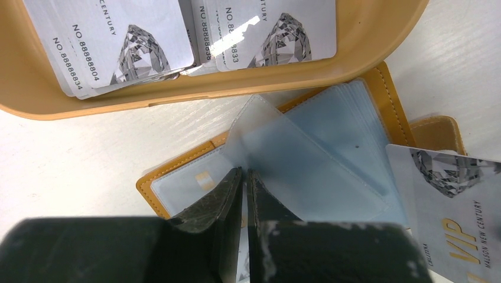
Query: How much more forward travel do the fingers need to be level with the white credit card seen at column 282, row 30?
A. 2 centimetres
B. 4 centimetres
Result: B
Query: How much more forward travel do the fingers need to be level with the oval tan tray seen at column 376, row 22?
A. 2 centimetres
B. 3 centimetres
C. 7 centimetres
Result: B
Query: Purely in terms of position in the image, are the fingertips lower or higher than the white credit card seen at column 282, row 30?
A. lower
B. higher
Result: A
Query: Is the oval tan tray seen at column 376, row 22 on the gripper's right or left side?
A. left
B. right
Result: B
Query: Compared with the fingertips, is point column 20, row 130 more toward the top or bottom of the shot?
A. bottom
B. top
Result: B
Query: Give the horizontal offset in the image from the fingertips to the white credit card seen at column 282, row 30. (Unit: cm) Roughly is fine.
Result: right by 2 centimetres
